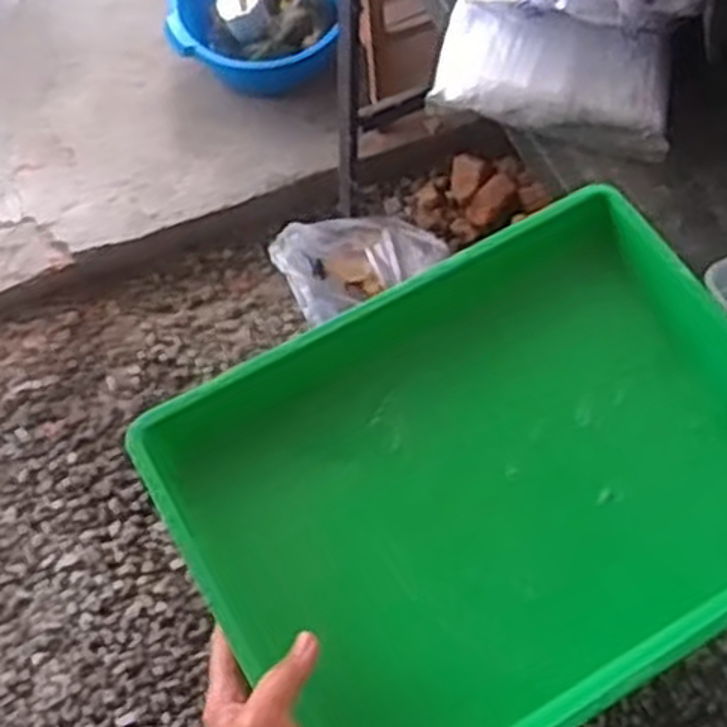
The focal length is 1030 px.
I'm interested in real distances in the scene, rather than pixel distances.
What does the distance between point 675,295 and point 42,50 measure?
1.483 m

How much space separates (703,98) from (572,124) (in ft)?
0.385

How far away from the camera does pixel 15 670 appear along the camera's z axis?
57.83 inches

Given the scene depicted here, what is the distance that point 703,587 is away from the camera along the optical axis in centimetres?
67.5

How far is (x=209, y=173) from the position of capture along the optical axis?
5.798ft

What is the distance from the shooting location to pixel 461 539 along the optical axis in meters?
0.696

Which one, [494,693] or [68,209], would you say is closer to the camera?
[494,693]

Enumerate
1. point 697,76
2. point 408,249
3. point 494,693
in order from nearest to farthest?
point 494,693 < point 697,76 < point 408,249

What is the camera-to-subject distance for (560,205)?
74.9 cm

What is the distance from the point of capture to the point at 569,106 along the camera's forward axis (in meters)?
1.002

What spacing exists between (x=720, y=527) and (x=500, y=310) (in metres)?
0.204

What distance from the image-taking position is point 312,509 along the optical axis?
0.681m

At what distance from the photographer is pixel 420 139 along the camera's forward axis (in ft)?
5.637

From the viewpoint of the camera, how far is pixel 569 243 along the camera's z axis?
2.394 ft

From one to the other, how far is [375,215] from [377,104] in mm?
181

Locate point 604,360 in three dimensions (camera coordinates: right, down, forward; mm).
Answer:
(163, -1, 706)

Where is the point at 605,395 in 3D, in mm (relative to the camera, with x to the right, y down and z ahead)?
(163, 22, 701)

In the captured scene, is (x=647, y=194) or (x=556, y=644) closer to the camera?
(x=556, y=644)

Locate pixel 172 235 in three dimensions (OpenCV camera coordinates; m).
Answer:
(-0.322, -0.213, 1.753)

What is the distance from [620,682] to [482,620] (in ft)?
0.377

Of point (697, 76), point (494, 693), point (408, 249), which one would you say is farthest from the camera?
point (408, 249)

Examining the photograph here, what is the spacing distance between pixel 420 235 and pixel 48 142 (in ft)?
2.136

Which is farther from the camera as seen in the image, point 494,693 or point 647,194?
point 647,194
